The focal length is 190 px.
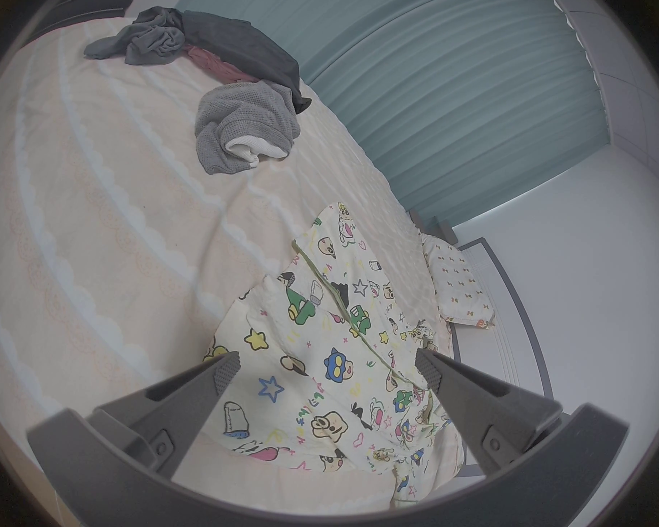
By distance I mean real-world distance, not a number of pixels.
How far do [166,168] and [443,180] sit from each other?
5.669 feet

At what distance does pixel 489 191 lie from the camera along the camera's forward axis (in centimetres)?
126.2

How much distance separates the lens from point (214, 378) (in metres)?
0.068

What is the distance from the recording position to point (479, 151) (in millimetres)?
1071

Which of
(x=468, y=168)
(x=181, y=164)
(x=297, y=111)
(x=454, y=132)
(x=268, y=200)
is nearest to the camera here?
(x=181, y=164)

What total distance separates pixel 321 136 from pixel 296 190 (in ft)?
1.286

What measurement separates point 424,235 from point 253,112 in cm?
128.7

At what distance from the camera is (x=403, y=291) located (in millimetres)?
528

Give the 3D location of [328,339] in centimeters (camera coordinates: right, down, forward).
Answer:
(-0.1, 9.6, 22.6)

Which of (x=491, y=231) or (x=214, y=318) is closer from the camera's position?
(x=214, y=318)

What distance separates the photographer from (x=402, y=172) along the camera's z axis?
1.370 m

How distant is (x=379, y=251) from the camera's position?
487 millimetres

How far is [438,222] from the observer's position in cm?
154.9

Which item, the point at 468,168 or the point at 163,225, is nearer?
the point at 163,225

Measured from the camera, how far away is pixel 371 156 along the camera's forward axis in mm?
1322

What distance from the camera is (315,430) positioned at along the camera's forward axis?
0.156 meters

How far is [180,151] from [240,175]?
8.5cm

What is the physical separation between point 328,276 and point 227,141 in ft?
0.730

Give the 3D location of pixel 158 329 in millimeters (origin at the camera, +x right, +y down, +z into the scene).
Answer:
(-126, 49, 103)

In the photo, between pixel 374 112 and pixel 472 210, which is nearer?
pixel 374 112

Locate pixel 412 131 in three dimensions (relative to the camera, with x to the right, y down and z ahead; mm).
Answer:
(614, -965, 1123)

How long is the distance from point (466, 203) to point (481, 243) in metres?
0.440

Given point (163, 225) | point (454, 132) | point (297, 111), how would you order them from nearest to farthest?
1. point (163, 225)
2. point (297, 111)
3. point (454, 132)
